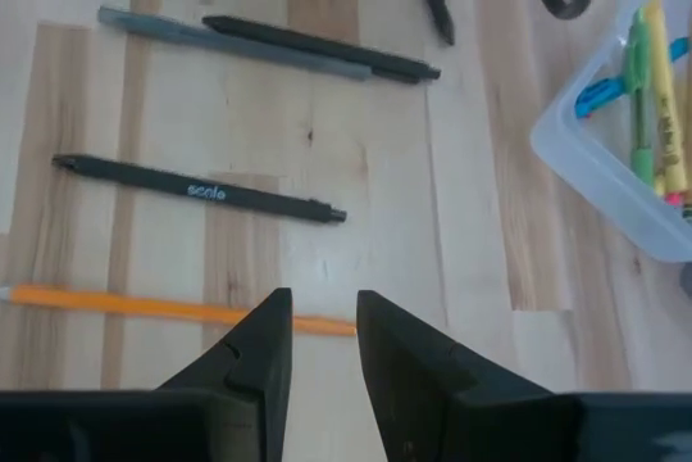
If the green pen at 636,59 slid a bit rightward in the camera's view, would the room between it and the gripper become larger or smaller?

larger

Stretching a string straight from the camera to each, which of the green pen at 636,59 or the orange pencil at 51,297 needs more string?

the green pen

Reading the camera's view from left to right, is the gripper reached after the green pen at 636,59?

no

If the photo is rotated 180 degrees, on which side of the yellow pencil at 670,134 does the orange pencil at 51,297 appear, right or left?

right

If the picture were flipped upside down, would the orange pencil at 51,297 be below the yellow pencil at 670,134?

no

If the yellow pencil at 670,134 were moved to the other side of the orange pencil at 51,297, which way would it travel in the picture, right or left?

left

